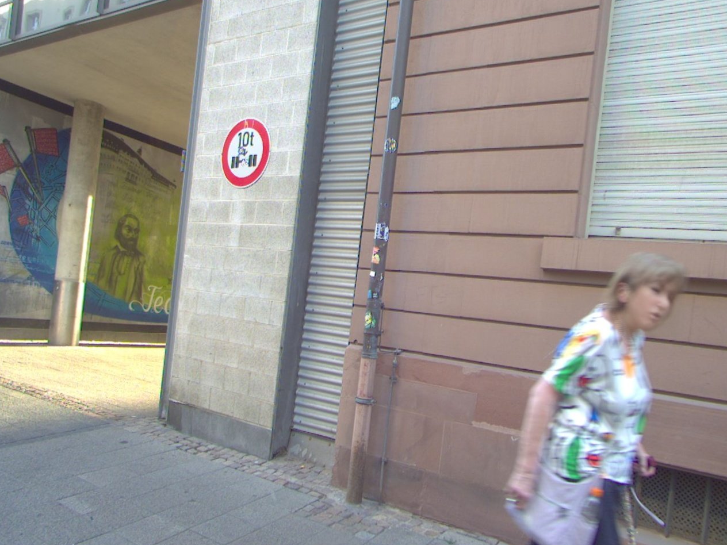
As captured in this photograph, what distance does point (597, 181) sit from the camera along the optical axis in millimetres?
3610

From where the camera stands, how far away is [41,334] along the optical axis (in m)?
10.5

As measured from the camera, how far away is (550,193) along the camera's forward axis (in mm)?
3552

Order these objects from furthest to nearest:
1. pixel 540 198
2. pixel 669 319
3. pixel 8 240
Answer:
pixel 8 240 > pixel 540 198 > pixel 669 319

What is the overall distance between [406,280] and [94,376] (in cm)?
564

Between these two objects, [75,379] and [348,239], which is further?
[75,379]

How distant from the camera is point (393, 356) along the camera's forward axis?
3.94 metres

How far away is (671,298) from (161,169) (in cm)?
1208

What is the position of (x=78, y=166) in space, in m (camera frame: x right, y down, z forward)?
(-5.01, -1.78, 10.25)

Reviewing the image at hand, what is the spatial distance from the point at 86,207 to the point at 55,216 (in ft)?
2.67

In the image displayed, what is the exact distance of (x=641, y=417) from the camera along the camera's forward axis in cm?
202

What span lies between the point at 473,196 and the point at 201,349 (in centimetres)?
279

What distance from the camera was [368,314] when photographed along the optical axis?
4079 mm

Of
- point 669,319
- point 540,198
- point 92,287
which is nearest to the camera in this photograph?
point 669,319

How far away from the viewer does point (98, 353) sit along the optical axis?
9845 millimetres

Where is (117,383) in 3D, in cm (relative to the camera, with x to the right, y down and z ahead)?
(-319, 139, 733)

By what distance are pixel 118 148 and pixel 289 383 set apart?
28.9ft

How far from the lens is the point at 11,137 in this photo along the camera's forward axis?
9994 mm

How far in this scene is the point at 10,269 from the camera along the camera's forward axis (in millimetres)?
10013

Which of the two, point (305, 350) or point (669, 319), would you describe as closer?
point (669, 319)

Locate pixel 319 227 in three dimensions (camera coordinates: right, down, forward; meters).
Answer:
(-0.36, -0.36, 4.78)

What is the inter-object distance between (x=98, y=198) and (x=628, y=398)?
1135cm

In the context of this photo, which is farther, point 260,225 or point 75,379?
point 75,379
